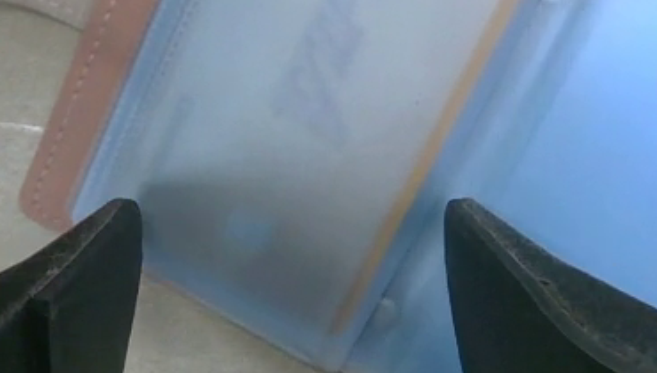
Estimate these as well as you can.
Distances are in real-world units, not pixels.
| the point at 73,50–the point at 547,139 distance | 9.8 centimetres. |
| camera-nearest of the point at 94,253 and the point at 196,192 | The point at 94,253. |
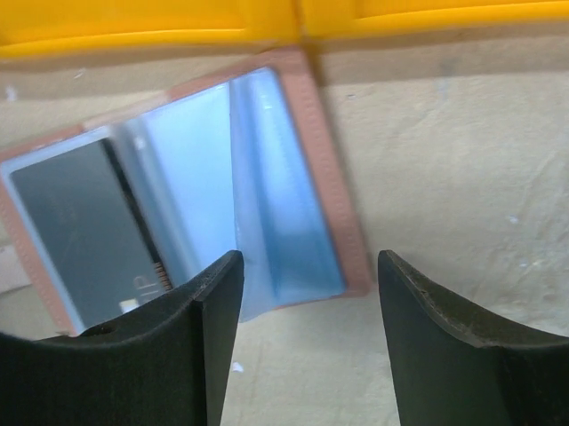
| the point at 315,147–the point at 377,25 distance | 5.6 centimetres. |
| camera-nearest of the point at 17,106 and the point at 556,249 | The point at 556,249. |
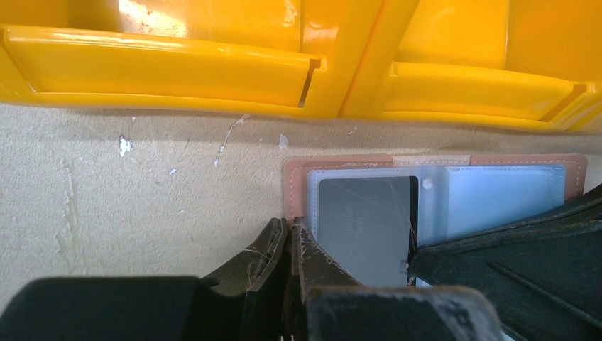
| the point at 29,99–the point at 474,74 distance | 16.1 centimetres. |
| camera-nearest of the point at 76,320 and the point at 136,158 | The point at 76,320. |
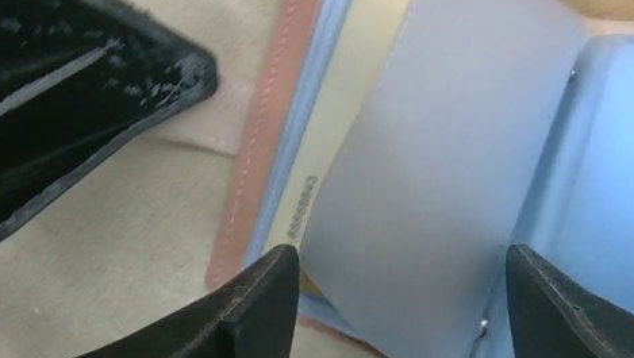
| the point at 160,174–the point at 150,331 distance | 9.3 centimetres. |
| camera-nearest of the point at 271,161 and the point at 483,215 | The point at 483,215. |
